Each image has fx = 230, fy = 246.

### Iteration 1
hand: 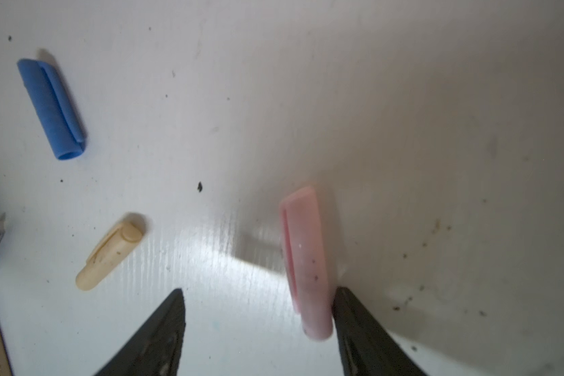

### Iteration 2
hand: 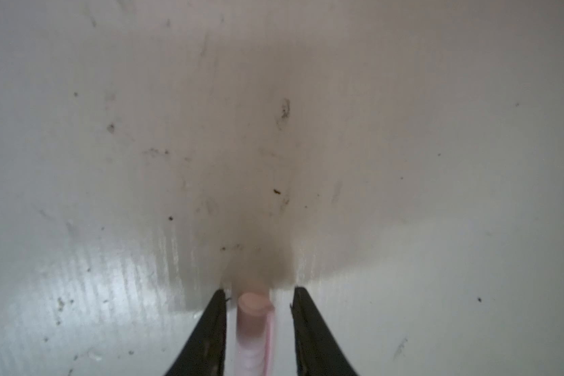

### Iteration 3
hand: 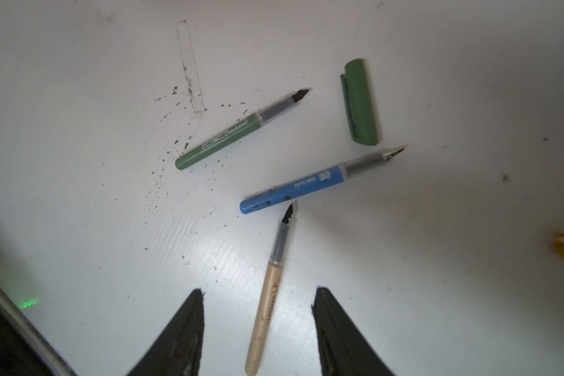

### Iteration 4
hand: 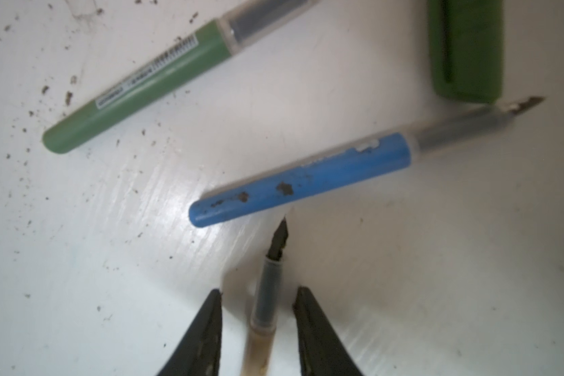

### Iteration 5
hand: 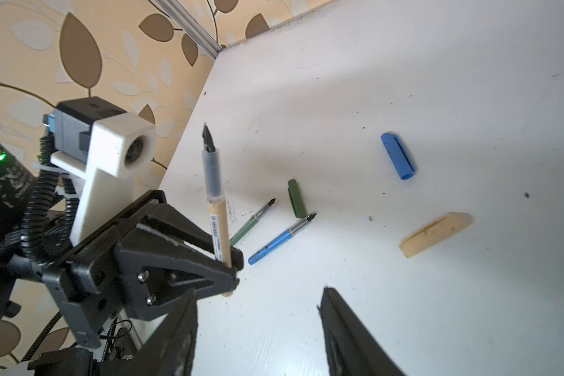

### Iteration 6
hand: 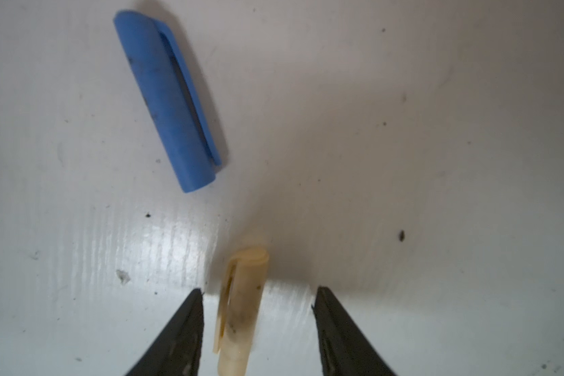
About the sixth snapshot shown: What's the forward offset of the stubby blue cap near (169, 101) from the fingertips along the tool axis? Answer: 15 mm
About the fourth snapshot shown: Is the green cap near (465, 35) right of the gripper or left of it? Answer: right
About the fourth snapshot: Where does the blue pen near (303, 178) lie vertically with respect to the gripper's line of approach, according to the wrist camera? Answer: up: 51 mm
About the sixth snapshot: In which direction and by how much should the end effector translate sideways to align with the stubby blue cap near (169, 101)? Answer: left: 29 mm
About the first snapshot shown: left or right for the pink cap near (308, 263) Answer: right
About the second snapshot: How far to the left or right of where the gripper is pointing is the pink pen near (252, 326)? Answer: left: 2 mm
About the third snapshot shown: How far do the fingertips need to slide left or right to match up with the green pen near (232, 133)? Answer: left: 19 mm
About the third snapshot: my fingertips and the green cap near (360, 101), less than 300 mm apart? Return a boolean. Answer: true
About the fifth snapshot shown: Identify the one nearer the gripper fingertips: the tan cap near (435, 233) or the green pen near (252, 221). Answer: the tan cap
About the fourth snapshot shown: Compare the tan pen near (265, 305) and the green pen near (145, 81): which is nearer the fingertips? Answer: the tan pen
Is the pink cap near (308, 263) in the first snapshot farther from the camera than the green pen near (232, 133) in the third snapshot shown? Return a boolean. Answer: false
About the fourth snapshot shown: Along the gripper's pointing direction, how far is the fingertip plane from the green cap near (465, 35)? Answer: 15 mm
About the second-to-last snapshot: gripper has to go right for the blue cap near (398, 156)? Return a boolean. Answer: true
